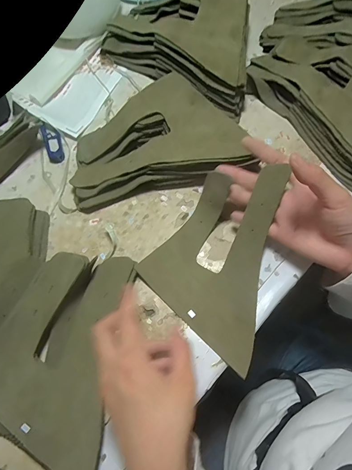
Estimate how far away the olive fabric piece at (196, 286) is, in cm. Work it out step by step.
Edge pixels: (285, 164), (240, 377)
Real size ≈ 23.2 cm
Size in pixels = √((285 - 240)² + (377 - 164)²) = 218 px
Focal length ≈ 310 px
Distance from the camera = focal length × real size / size in pixels = 310 × 23.2 / 218 = 33.0 cm
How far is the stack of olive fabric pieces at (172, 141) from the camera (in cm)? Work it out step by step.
Edge pixels: (75, 202), (244, 132)
Real size ≈ 21.8 cm
Size in pixels = √((244 - 75)² + (202 - 132)²) = 183 px
Distance from the camera = focal length × real size / size in pixels = 310 × 21.8 / 183 = 36.9 cm
